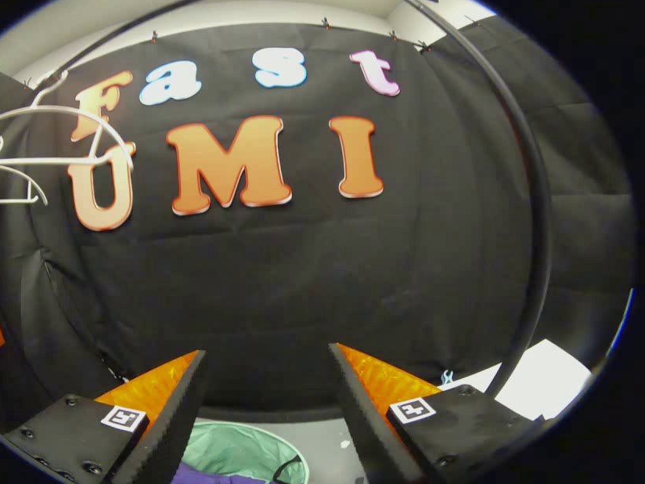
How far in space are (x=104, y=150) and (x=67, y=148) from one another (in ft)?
0.689

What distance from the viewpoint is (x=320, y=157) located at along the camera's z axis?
75.8cm

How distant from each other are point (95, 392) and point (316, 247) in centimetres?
118.0

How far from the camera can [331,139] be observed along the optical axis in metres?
0.763

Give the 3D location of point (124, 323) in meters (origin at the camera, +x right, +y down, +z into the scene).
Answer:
(-0.701, 0.347, 0.659)

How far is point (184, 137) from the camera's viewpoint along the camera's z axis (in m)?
0.628

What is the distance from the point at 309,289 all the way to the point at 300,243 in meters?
0.168

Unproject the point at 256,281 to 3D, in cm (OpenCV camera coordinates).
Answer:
(-20.0, 13.9, 74.1)

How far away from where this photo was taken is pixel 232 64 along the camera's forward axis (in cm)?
67.4

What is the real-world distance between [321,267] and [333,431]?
3.247 ft

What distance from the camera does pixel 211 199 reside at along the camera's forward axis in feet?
2.200

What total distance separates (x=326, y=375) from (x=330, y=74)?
4.381 feet

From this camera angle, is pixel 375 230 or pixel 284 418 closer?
pixel 375 230

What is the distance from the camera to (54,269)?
20.57 inches

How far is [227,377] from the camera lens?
0.799 meters

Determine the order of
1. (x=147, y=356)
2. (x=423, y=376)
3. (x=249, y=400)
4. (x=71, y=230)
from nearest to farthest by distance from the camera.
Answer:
(x=71, y=230) < (x=147, y=356) < (x=249, y=400) < (x=423, y=376)

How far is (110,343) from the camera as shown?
690mm

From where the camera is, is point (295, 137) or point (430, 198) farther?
point (430, 198)

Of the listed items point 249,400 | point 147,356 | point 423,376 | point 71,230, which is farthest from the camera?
point 423,376

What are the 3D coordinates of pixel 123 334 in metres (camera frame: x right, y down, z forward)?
(-0.733, 0.415, 0.668)

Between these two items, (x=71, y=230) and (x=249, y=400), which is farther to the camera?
(x=249, y=400)

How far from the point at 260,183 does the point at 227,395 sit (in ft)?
3.255

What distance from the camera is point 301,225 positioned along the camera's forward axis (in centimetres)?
76.2
